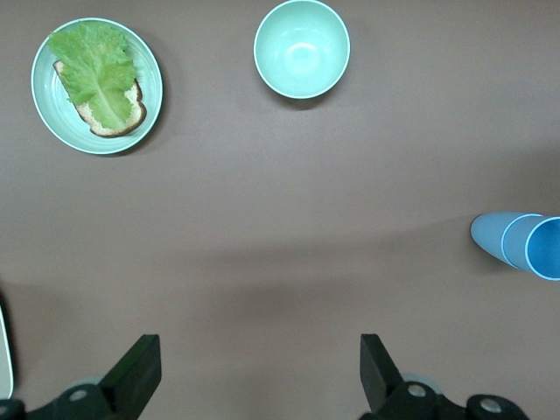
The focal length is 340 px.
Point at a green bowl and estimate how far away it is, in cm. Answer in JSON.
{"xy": [302, 39], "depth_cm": 50.9}
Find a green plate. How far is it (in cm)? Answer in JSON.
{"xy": [57, 111], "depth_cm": 52.9}
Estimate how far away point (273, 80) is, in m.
0.504
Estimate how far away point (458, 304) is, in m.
0.569
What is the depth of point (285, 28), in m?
0.499
